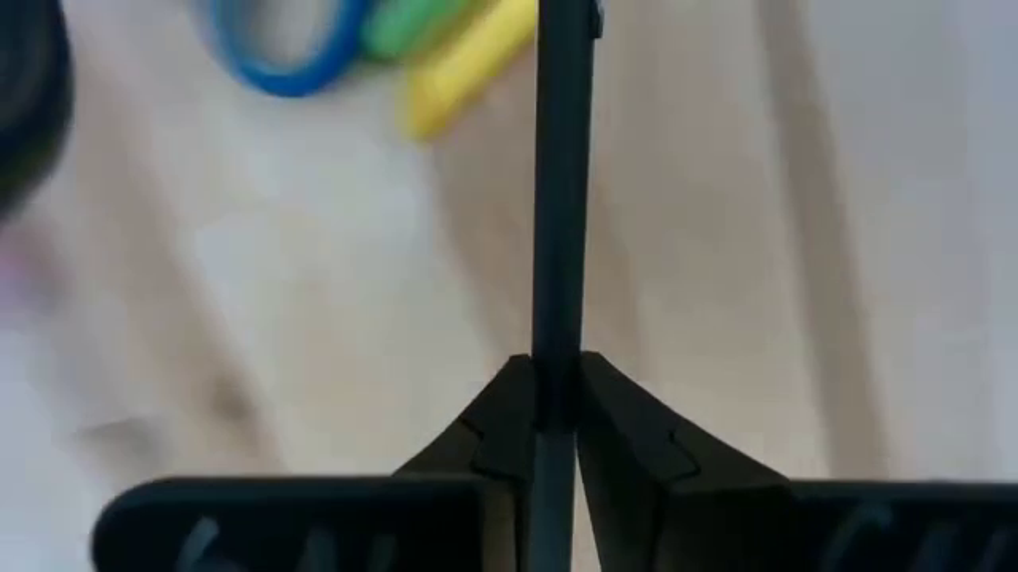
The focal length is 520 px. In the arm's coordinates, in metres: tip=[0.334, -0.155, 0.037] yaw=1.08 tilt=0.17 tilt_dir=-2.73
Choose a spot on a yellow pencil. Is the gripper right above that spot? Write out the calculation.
Yellow pencil: pixel (454, 73)
Spot straight below the gripper: (560, 380)
Error right in the picture ≈ -0.028 m
Error up in the picture ≈ 0.065 m
Picture right, in the arm's axes = (cos(yaw), sin(yaw)) = (cos(1.08), sin(1.08)) = (0.471, 0.882)
Picture up, in the arm's axes = (-sin(yaw), cos(yaw)) = (-0.882, 0.471)
Move = error right * picture right + error up * picture up = -0.028 * (0.471, 0.882) + 0.065 * (-0.882, 0.471) = (-0.071, 0.006) m
Goal = tip + move = (0.334, -0.155) + (-0.071, 0.006) = (0.263, -0.149) m
Distance to move = sqrt((-0.071)^2 + 0.006^2) = 0.071 m
Lined up (within 0.02 m)? 0.071 >= 0.02, so no
